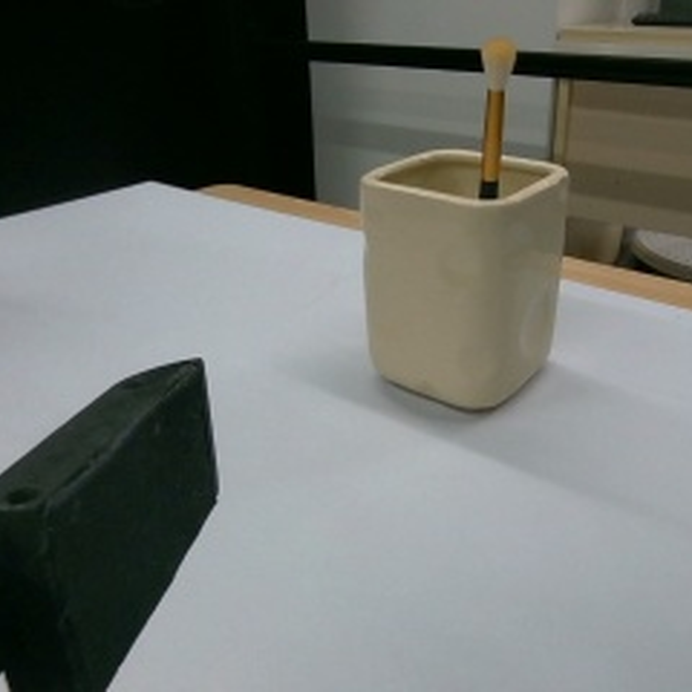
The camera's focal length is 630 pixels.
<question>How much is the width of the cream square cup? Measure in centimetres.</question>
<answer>That'd be about 9.3cm.</answer>
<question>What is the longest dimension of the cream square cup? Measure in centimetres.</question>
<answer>My estimate is 13.4cm.</answer>
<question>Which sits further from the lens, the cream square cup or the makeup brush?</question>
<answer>the cream square cup</answer>
